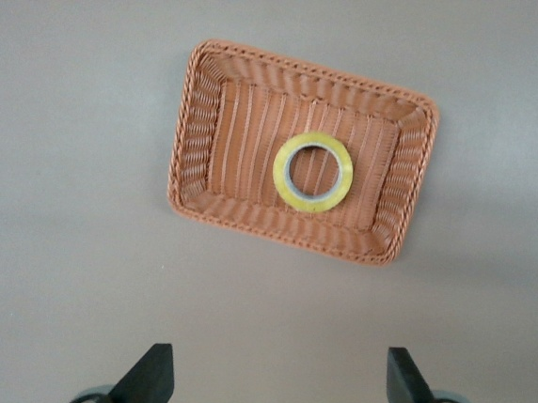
Operator: how far away is the tape seen at 312,204 from the camera in this shot
Roughly is fine.
Robot: 54 cm
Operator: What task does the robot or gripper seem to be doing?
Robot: Moving an item into or out of a container
Operator: Determine whether the tape seen at 312,204 is narrower than 14 cm.
Robot: yes
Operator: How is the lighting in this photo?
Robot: The lighting is soft and fairly even, with only faint shadows.
Operator: Across, is the basket seen at 194,141 bigger than 40 cm?
Robot: no
Operator: how long the basket seen at 194,141 in real life
Roughly is fine.
Robot: 35 cm
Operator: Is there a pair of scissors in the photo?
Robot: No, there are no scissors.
